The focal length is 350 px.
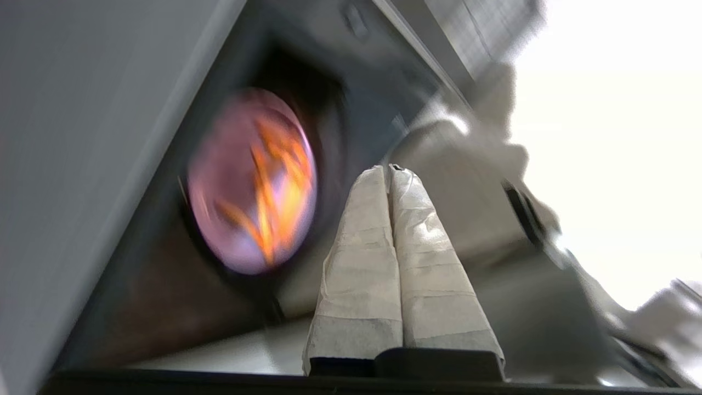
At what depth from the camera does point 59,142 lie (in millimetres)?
218

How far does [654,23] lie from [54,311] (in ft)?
1.659

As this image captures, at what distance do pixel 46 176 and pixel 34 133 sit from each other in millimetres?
30

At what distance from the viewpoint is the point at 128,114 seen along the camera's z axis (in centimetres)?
17.9

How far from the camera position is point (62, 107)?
21.3cm

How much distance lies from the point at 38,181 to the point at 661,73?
0.495m

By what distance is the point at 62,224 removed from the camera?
216 mm

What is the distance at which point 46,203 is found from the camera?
0.747 ft

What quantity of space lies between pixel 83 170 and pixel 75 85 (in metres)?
0.050

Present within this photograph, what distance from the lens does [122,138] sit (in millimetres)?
184

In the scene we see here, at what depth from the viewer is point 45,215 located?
0.750 ft

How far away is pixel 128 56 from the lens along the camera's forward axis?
0.179 m

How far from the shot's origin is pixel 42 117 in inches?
8.79

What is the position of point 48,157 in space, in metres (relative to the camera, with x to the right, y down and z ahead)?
(-0.195, -0.026, 0.225)

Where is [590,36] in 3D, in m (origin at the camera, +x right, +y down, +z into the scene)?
(0.218, -0.148, 0.320)

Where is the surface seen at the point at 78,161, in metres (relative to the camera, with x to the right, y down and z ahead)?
(-0.162, -0.022, 0.208)

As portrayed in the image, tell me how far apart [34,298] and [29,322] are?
0.067 ft
